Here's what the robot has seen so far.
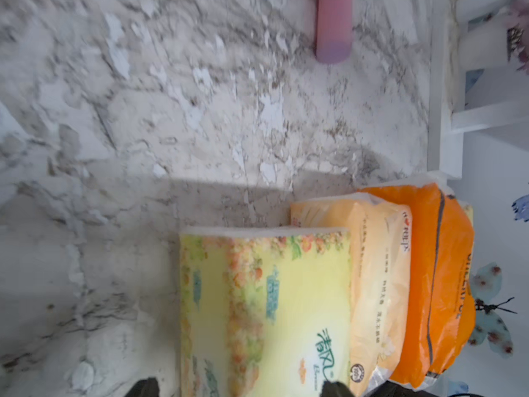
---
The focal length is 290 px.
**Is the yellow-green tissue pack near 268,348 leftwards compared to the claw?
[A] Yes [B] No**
[B]

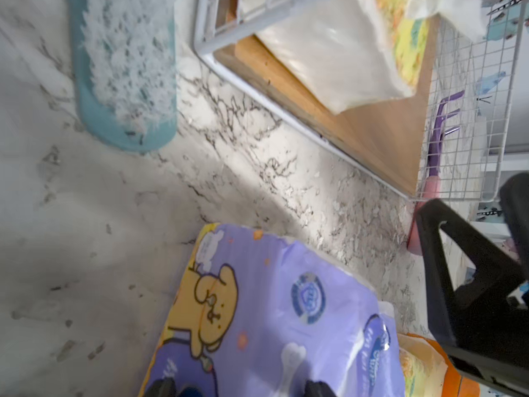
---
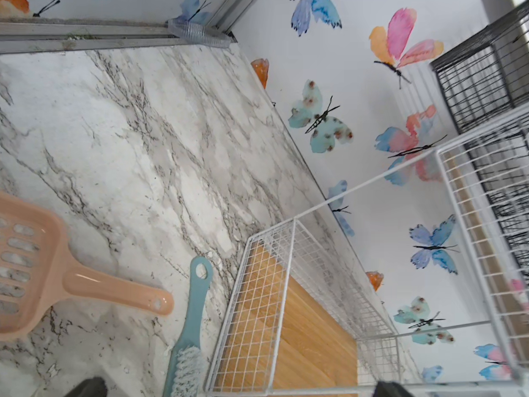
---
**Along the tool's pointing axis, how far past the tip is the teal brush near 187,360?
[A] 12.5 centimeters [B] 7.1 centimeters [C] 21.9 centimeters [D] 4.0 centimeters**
[A]

